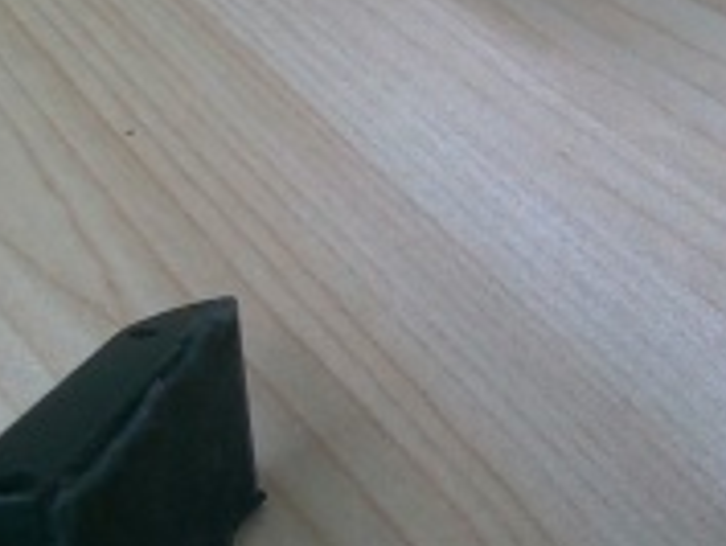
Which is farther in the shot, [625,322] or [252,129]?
[252,129]

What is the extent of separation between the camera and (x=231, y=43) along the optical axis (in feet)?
0.447

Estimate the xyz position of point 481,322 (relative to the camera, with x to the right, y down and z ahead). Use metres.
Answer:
(0.015, 0.006, 0.109)

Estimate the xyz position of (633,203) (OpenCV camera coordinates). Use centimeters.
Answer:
(3.6, -0.9, 11.4)

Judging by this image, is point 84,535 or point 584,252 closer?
point 84,535

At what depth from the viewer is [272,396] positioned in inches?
4.25

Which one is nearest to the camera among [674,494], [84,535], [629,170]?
[84,535]

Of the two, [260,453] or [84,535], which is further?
[260,453]

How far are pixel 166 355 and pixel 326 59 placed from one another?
6.7 cm

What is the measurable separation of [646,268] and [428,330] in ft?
0.093

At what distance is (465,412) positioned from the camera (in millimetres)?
103

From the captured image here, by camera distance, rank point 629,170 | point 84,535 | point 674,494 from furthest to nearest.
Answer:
point 629,170 → point 674,494 → point 84,535

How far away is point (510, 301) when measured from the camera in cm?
10.9

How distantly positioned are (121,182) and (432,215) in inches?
1.66

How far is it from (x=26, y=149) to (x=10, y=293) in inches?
0.88

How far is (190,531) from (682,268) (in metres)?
0.066

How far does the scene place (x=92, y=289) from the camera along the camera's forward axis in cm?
11.9

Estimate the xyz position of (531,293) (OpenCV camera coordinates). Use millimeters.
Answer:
(21, 3, 109)

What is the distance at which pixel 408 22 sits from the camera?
0.439 ft

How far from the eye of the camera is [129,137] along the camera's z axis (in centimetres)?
13.0

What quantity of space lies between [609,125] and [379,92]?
0.033m

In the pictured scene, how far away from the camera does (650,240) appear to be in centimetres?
11.0

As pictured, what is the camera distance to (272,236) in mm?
119
